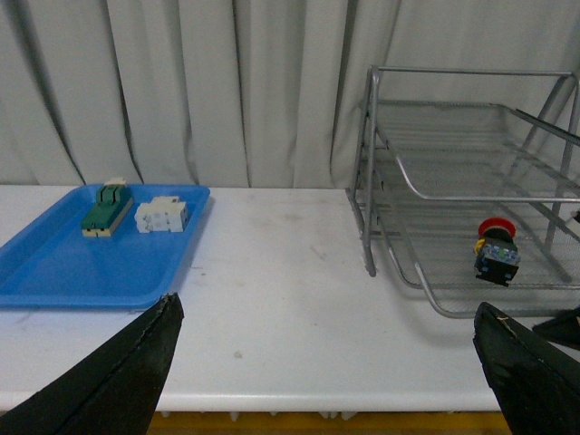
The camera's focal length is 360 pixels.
Relative to the camera, the blue tray sits at a depth of 54.1 cm.
The width of the white terminal block at 164,213 is 8.6 cm.
